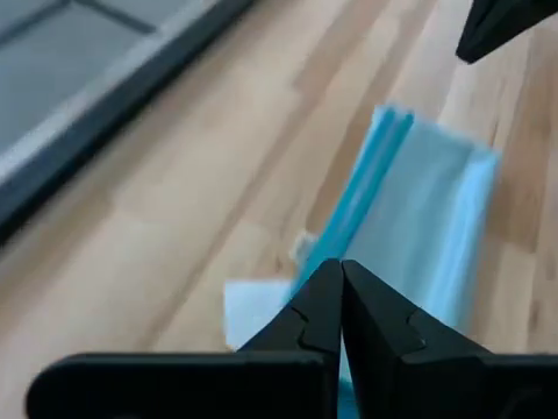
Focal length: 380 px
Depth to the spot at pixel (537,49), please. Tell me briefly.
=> I'd say 32.6 centimetres.
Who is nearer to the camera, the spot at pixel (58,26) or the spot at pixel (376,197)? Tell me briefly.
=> The nearer one is the spot at pixel (376,197).
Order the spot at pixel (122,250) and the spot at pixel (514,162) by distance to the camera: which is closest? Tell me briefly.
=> It's the spot at pixel (122,250).
